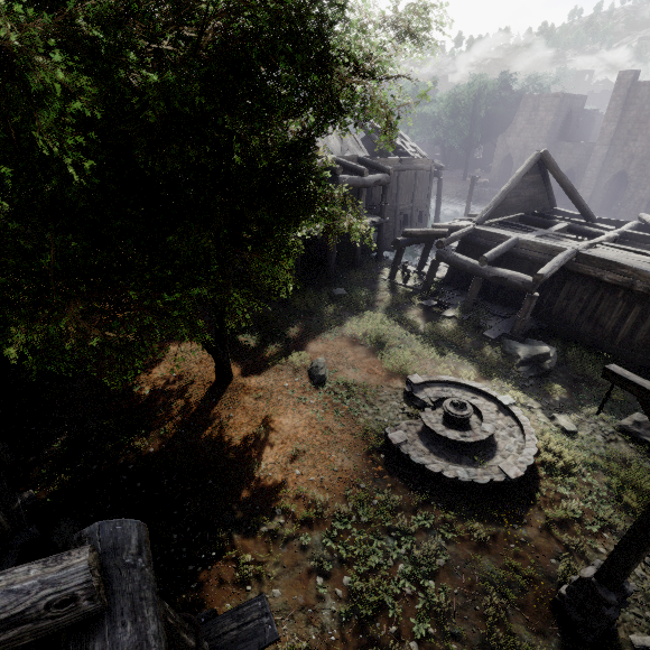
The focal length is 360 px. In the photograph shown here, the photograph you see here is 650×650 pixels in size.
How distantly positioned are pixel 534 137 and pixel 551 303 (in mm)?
35464

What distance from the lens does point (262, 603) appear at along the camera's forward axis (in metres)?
4.23

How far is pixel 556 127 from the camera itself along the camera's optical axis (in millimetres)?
39856

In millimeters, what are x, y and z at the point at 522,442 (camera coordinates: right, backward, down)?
(5280, -9497, 3147)

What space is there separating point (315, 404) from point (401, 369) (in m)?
3.66

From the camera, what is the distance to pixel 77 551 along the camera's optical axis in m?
2.21

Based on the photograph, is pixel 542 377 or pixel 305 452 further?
pixel 542 377

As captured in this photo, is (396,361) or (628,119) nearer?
(396,361)

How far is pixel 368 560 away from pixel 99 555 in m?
6.04

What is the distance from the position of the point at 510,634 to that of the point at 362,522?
312 centimetres

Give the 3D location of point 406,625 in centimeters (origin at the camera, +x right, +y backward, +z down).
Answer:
(143, -616, 532)

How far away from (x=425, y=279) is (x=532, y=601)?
12.9 m

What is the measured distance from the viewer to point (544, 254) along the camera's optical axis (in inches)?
590

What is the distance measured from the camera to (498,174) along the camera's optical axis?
45.3 metres

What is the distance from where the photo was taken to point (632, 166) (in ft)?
114

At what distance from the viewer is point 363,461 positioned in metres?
9.14

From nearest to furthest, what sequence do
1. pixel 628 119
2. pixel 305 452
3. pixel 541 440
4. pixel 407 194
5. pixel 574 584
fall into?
1. pixel 574 584
2. pixel 305 452
3. pixel 541 440
4. pixel 407 194
5. pixel 628 119

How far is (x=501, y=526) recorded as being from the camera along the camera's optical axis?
786 cm

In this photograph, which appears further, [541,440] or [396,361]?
[396,361]

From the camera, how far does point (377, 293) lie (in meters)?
17.4

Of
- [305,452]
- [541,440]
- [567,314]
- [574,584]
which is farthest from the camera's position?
[567,314]

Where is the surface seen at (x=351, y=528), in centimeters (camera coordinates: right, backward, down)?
(57, -762, 442)

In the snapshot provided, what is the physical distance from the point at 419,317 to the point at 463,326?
188 cm
